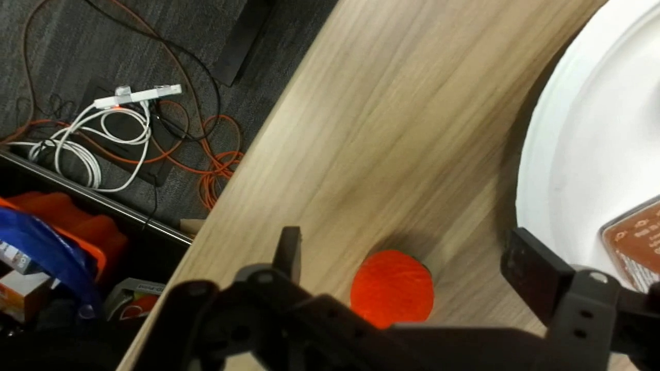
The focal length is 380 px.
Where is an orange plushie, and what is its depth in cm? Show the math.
Position in the image: (393, 288)
Endpoints: (349, 295), (432, 281)
Apparent size = sqrt((432 - 349)**2 + (295 - 281)**2) = 84 px
True size ~ 4.2 cm
Depth = focal length * true size / apparent size = 380 * 4.2 / 84 = 19.0 cm
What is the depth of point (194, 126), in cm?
130.0
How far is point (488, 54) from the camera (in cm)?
18.8
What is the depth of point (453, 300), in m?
0.227
